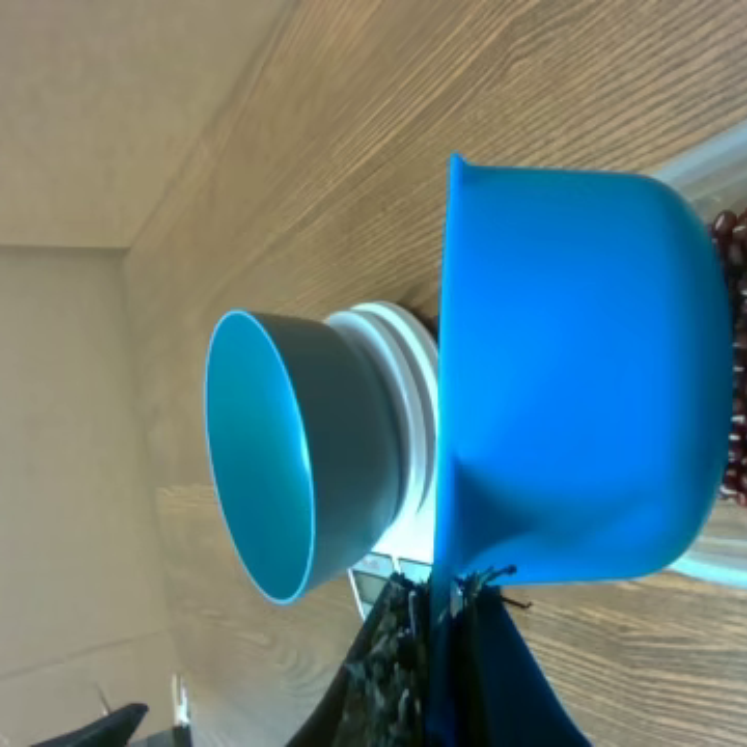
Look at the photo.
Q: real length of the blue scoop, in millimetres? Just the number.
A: 65
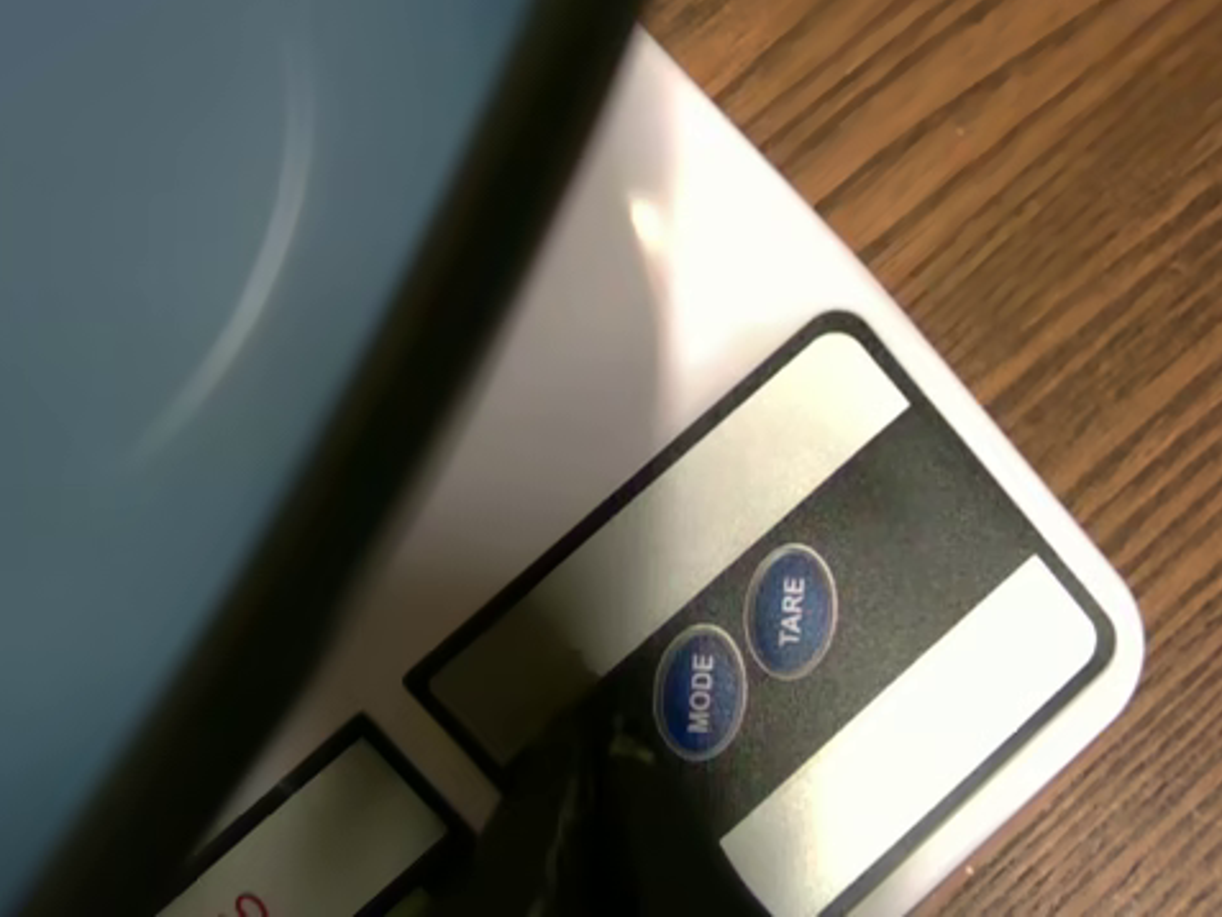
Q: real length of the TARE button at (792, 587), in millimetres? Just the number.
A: 16
